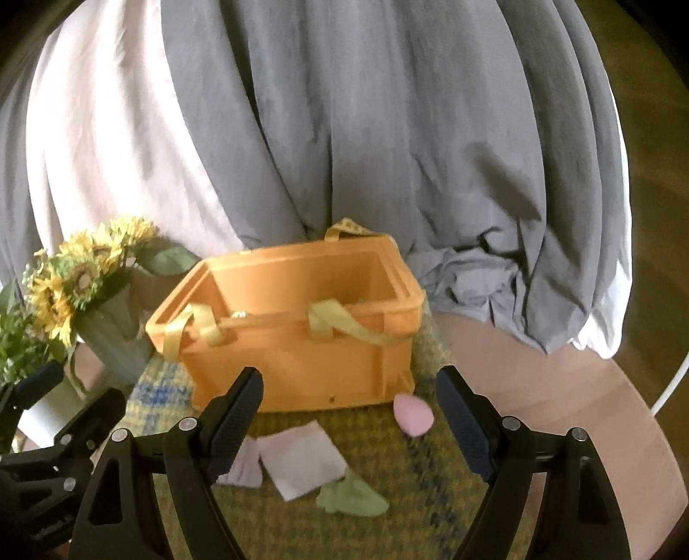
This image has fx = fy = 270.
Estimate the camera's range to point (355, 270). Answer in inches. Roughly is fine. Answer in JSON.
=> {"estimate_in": 15}
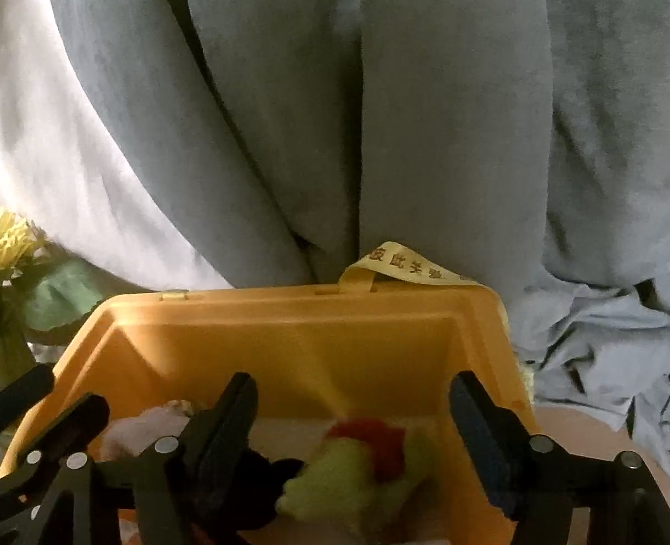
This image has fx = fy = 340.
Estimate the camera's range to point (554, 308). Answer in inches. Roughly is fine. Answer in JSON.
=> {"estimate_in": 10}
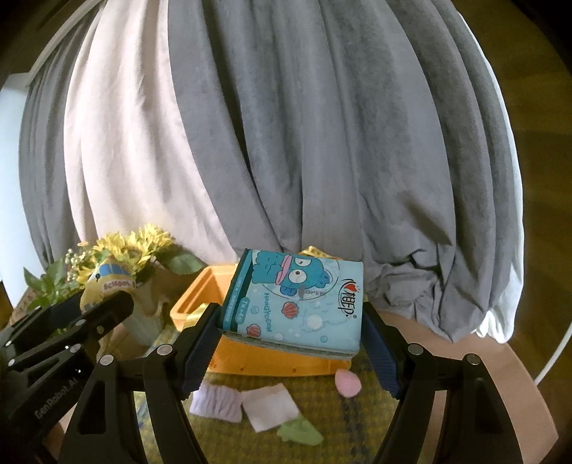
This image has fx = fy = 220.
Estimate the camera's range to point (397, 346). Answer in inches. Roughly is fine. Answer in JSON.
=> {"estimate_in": 3}
